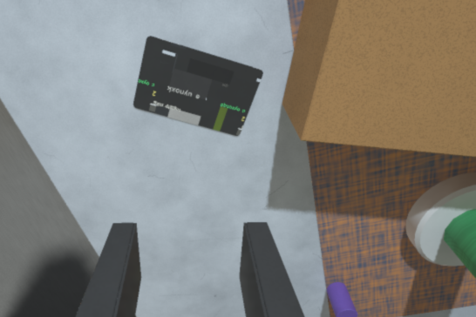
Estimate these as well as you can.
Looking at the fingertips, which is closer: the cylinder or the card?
the card
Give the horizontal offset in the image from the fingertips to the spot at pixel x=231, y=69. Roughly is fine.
0.03 m right
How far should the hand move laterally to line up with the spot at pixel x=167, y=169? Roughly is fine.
0.02 m left
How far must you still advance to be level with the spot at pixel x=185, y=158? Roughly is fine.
0.18 m
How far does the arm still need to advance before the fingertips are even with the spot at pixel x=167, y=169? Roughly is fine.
0.18 m
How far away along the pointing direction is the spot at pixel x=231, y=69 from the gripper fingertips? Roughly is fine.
0.17 m
